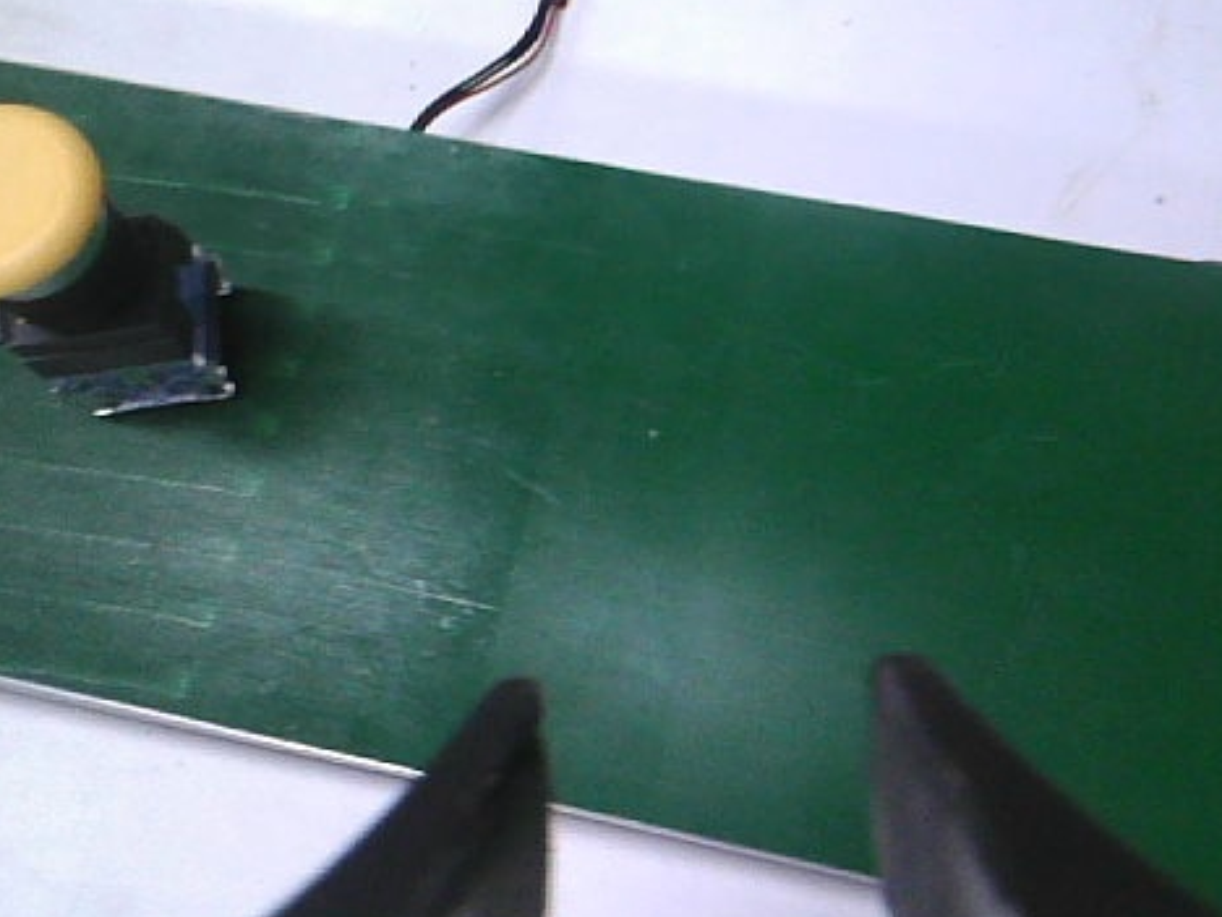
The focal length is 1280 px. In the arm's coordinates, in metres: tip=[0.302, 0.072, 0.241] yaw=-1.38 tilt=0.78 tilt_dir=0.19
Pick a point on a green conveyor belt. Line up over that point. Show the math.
Green conveyor belt: pixel (664, 448)
Where the gripper would land: (729, 915)
Gap right in the picture: about -0.012 m
Gap up in the picture: about 0.093 m
Picture right, in the arm's axes = (cos(yaw), sin(yaw)) = (cos(-1.38), sin(-1.38)) = (0.190, -0.982)
Picture up, in the arm's axes = (-sin(yaw), cos(yaw)) = (0.982, 0.190)
Move = gap right * picture right + gap up * picture up = -0.012 * (0.190, -0.982) + 0.093 * (0.982, 0.190) = (0.089, 0.029) m
New position = tip + move = (0.302, 0.072) + (0.089, 0.029) = (0.391, 0.101) m
Distance to move = sqrt(0.089^2 + 0.029^2) = 0.094 m
Lined up already (within 0.02 m)? 0.094 >= 0.02, so no
